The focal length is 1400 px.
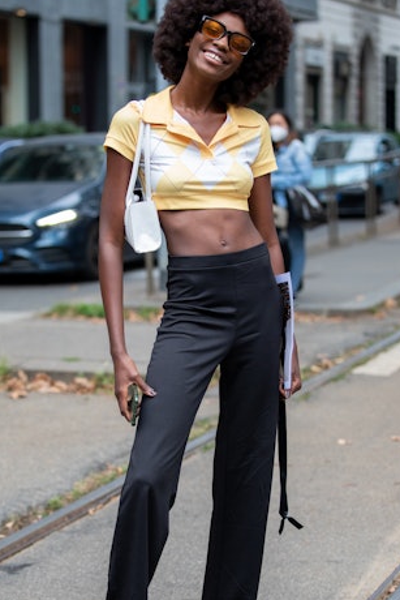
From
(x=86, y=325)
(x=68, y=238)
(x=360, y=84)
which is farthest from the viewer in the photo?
(x=360, y=84)

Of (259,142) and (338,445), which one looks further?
(338,445)

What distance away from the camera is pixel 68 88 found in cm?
3385

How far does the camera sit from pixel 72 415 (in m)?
7.49

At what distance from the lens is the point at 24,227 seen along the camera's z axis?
1481 cm

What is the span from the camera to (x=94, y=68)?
34.7 m

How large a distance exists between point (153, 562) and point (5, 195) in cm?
1235

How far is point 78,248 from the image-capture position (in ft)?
49.2

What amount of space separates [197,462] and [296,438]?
2.22 ft

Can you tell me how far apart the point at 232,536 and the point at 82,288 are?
1103 cm

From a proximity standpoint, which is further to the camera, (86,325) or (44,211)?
(44,211)

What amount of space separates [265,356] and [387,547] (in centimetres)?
169

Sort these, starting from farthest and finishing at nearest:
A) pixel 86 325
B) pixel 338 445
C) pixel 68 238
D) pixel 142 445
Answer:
pixel 68 238 > pixel 86 325 > pixel 338 445 > pixel 142 445

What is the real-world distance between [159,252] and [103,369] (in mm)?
4344

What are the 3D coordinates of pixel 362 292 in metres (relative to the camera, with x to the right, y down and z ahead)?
(1.46, -0.06, 12.60)

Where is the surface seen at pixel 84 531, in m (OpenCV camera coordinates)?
(-0.45, 0.89, 5.37)

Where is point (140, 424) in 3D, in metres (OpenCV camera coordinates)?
(-0.15, 0.31, 3.49)

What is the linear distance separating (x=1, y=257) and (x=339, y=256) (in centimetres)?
410

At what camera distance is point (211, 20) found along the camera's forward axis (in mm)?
3678

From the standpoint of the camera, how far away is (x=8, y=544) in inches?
202

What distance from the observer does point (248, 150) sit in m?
3.72

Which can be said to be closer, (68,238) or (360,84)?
(68,238)

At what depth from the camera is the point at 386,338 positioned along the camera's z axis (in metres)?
10.2
